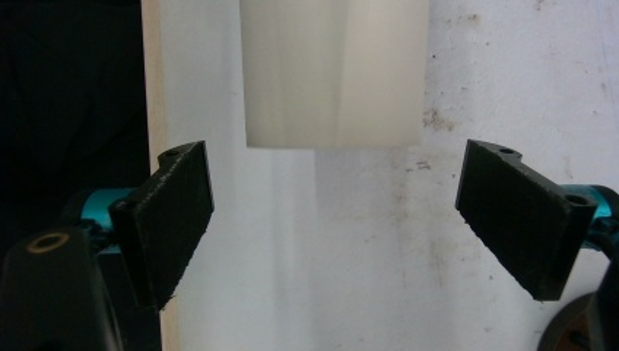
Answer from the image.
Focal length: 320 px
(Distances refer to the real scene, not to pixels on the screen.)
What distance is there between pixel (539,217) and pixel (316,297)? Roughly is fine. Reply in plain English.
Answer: Pixel (539,217) and pixel (316,297) are 6 inches apart.
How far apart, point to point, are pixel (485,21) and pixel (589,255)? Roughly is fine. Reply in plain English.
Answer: Pixel (485,21) and pixel (589,255) sit about 7 inches from each other.
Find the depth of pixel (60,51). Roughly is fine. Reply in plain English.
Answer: From where the picture was taken, pixel (60,51) is about 13 inches away.
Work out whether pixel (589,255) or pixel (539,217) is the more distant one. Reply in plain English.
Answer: In this photo, of pixel (589,255) and pixel (539,217), the more distant one is pixel (589,255).
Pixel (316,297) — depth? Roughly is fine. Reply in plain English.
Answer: From where the picture was taken, pixel (316,297) is about 8 inches away.
